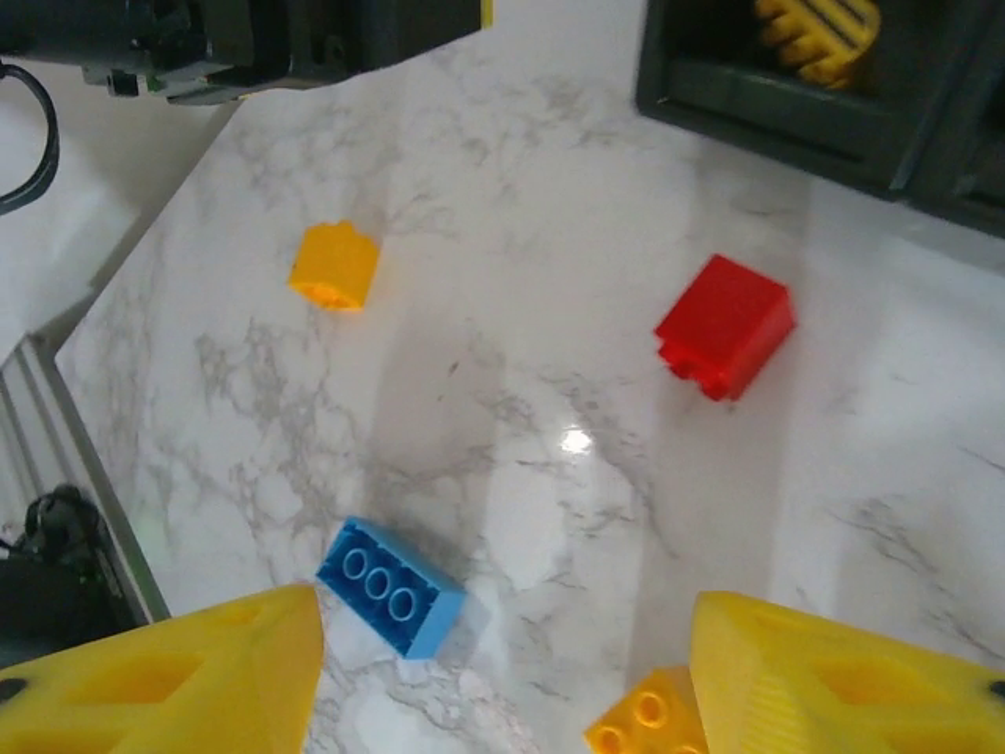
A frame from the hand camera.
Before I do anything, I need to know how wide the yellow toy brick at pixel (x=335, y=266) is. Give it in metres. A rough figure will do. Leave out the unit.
0.04

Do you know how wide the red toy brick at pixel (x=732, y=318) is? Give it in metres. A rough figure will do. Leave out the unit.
0.04

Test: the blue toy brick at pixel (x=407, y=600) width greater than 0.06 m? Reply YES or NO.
NO

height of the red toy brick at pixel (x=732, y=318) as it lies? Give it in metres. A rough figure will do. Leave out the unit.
0.03

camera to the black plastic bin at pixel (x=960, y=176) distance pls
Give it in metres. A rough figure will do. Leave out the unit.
0.19

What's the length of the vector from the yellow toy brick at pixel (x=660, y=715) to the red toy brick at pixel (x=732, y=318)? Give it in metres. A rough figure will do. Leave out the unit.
0.13

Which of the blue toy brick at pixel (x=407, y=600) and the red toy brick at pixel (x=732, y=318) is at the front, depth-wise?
red toy brick

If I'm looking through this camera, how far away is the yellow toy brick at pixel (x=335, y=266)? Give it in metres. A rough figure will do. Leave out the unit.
0.34

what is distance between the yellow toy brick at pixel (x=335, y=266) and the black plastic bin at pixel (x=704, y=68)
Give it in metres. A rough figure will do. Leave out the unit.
0.21

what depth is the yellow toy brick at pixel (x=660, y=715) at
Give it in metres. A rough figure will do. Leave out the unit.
0.18

